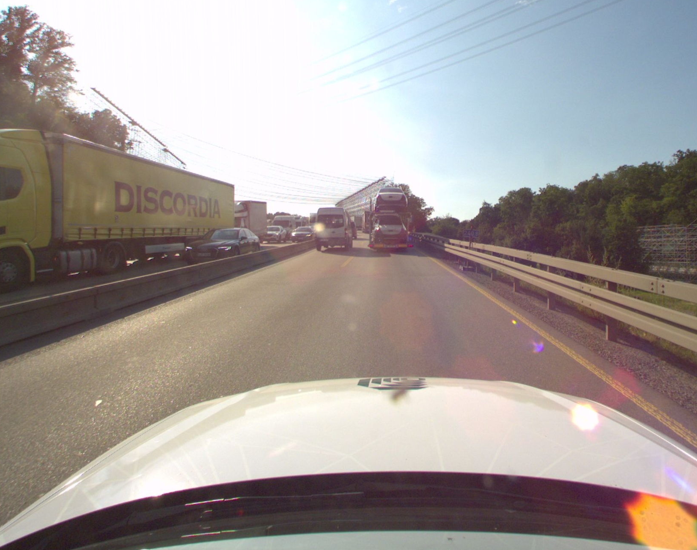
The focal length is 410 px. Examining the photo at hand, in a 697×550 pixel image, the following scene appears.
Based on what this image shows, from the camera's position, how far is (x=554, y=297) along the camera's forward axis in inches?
290

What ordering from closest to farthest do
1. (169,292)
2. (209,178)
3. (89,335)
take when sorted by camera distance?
(89,335)
(169,292)
(209,178)

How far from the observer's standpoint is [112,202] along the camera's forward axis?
14.0m

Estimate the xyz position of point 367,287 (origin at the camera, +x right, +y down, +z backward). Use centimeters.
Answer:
(52, 28, -1014)

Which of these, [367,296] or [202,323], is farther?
[367,296]

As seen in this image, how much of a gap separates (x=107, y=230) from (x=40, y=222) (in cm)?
247

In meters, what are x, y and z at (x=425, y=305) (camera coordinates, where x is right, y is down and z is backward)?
(1.46, 0.55, -7.64)

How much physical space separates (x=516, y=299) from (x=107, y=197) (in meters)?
12.7

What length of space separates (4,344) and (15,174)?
261 inches

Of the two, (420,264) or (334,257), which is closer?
(420,264)

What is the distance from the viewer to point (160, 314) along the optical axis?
306 inches

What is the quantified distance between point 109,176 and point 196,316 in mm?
8980

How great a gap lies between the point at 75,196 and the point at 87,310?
6.64 m

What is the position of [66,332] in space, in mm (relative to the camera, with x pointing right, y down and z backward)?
(-4073, 781, -6646)

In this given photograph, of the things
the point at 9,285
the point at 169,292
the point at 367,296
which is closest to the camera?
the point at 367,296

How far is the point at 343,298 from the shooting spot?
340 inches

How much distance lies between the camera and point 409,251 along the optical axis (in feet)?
77.6

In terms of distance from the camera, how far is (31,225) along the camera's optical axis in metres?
11.0

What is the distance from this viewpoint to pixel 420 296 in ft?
28.4

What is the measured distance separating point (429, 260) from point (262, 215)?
716 inches

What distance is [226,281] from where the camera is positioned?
39.2ft

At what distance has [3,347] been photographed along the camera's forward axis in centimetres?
589

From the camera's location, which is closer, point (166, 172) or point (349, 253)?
point (166, 172)
